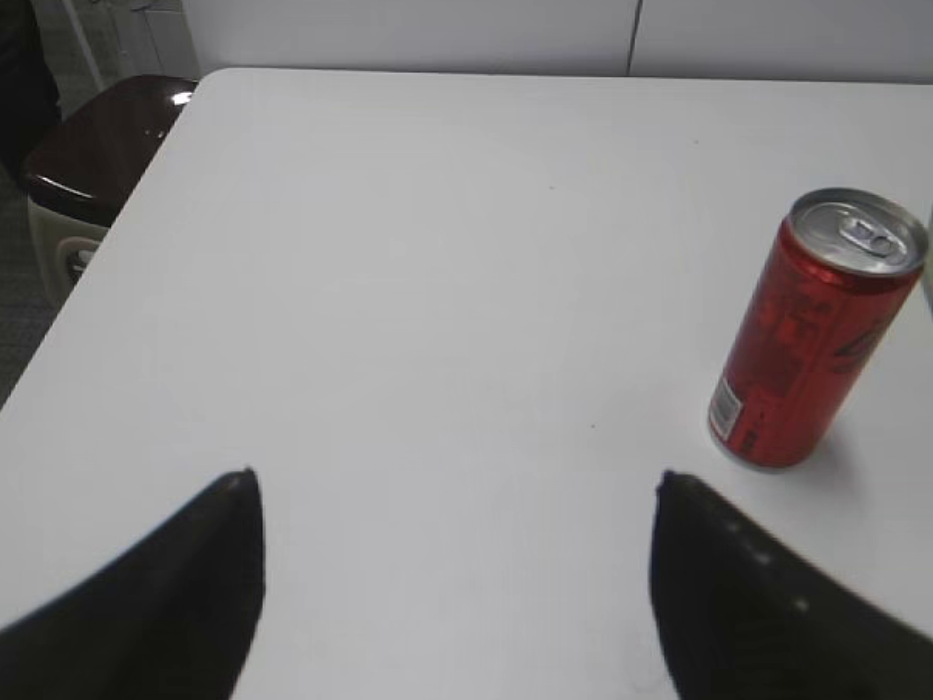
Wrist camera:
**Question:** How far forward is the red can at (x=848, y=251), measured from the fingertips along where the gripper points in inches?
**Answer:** 8.0

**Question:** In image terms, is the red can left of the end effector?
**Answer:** Nope.

